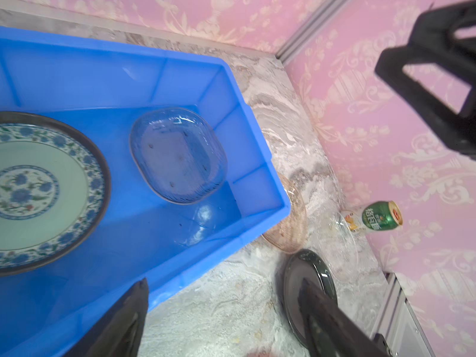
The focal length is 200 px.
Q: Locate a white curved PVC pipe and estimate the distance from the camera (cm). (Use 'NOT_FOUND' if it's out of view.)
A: NOT_FOUND
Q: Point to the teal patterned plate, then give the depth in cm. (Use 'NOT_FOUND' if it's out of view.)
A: (17, 191), 19.5cm
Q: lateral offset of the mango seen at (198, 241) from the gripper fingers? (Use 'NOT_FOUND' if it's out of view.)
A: NOT_FOUND
